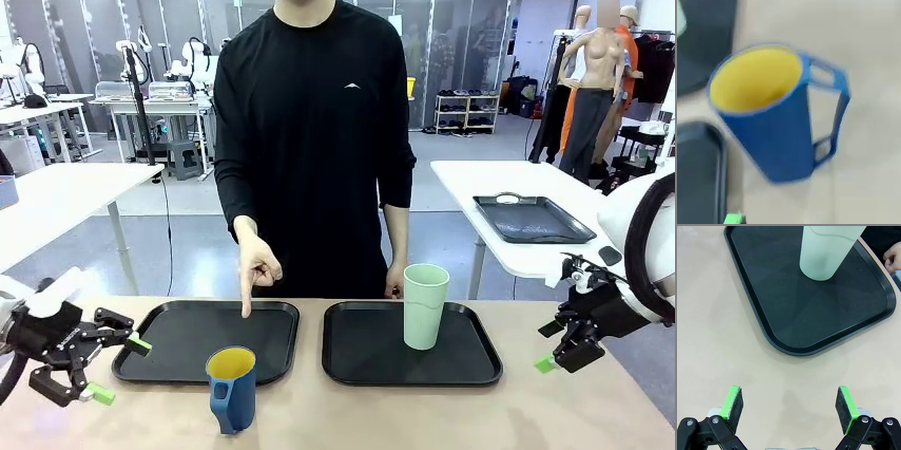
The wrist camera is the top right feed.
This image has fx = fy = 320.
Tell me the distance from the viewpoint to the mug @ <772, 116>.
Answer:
In camera coordinates, the mug @ <772, 116> has a depth of 221 millimeters.
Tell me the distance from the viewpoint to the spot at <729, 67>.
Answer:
In camera coordinates, the spot at <729, 67> has a depth of 265 millimeters.
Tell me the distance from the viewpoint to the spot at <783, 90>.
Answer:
In camera coordinates, the spot at <783, 90> has a depth of 288 millimeters.
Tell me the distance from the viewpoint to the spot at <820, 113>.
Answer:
In camera coordinates, the spot at <820, 113> has a depth of 355 millimeters.
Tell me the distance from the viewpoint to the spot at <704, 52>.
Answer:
In camera coordinates, the spot at <704, 52> has a depth of 486 millimeters.
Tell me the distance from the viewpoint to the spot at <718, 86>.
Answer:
In camera coordinates, the spot at <718, 86> has a depth of 256 millimeters.
